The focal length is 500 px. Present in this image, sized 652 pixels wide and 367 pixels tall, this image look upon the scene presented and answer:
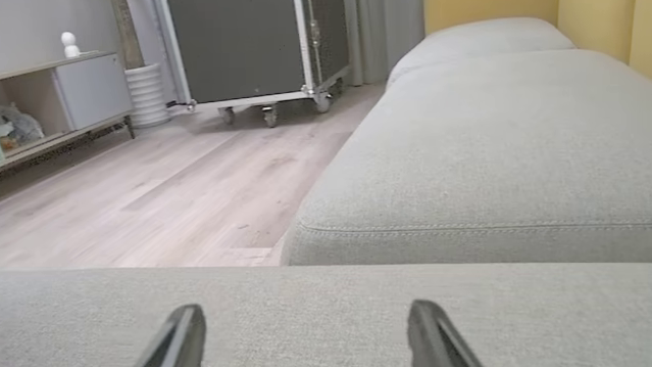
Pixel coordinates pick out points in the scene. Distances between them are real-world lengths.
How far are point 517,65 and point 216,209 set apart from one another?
38.55 inches

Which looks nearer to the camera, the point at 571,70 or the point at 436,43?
the point at 571,70

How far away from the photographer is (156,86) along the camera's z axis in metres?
3.293

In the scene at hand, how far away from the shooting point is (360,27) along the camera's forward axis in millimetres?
3560

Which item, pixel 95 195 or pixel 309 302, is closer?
pixel 309 302

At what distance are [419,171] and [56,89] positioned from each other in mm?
2432

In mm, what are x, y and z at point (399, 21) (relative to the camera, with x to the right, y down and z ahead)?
(463, -1009, 3483)

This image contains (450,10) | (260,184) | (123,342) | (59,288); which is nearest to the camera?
(123,342)

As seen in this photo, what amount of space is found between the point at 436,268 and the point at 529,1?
8.017ft

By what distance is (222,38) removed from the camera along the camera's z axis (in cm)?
265.5

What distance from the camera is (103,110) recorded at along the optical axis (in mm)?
2793

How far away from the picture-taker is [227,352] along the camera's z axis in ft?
0.915

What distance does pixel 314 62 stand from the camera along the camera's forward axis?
265.2cm

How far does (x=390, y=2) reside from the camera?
3.467 meters

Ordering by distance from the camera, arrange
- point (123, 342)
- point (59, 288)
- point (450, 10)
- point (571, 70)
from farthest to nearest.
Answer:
point (450, 10) → point (571, 70) → point (59, 288) → point (123, 342)

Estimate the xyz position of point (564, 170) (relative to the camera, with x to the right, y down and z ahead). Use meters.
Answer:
(0.254, -0.012, 0.560)

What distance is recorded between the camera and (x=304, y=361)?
0.859ft

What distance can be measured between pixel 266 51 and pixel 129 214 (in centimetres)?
120.5

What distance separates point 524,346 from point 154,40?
377.7cm

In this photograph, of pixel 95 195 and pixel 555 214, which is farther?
pixel 95 195

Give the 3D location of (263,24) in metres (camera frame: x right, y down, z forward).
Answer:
(-0.304, -0.751, 2.583)

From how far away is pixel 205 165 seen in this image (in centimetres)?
224.1

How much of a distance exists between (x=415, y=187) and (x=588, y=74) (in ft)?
2.025
